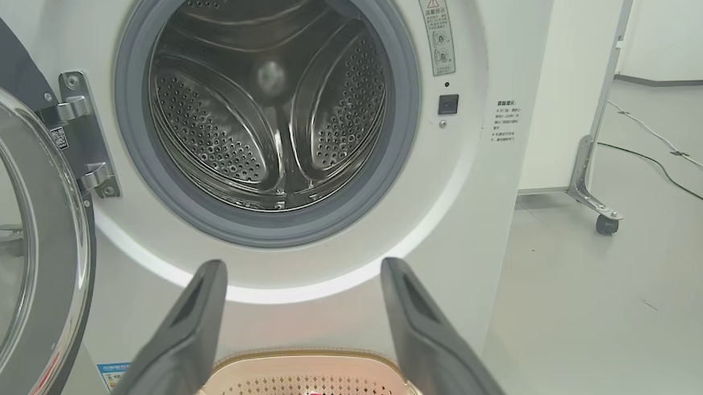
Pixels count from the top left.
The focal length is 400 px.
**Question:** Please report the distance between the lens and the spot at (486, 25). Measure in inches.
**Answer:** approximately 16.7 inches

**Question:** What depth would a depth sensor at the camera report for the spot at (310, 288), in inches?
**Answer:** approximately 21.2 inches

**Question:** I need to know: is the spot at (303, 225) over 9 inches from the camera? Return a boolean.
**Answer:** true

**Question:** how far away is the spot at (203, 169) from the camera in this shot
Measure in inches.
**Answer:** approximately 18.6 inches

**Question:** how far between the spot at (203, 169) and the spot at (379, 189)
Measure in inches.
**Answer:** approximately 8.6 inches

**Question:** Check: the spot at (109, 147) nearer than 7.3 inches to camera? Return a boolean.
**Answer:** false

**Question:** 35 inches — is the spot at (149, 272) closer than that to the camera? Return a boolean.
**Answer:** true

